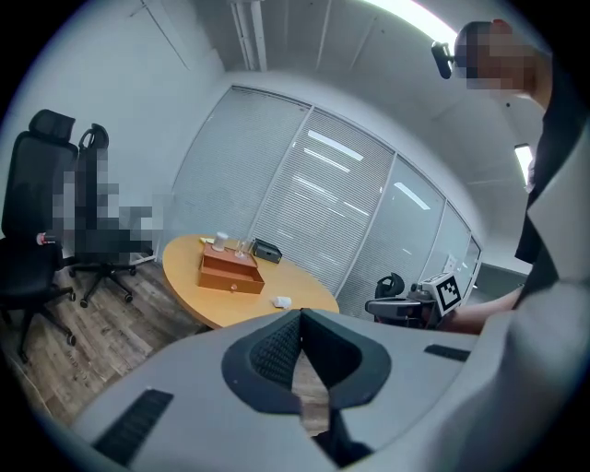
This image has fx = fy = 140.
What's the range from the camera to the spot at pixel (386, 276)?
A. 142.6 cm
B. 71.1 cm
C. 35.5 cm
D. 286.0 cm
A
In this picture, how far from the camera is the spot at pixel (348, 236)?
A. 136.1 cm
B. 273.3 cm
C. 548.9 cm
A
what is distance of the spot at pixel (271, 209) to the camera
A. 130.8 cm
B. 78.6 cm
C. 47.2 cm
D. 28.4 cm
A
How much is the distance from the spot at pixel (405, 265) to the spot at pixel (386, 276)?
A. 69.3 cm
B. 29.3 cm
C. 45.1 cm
B
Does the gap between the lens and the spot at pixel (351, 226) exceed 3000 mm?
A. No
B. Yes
A
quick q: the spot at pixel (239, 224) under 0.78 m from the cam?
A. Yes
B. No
B
